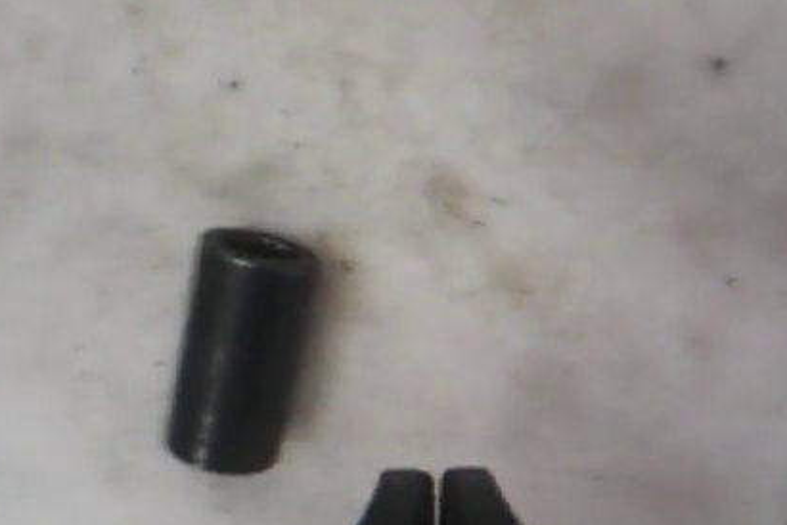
(1) Estimate depth: the black sleeve located at 246,349. Round it.
Solution: ~5 in
(2) Does the black sleeve located at 246,349 surpass 1.4 in in width?
Solution: no
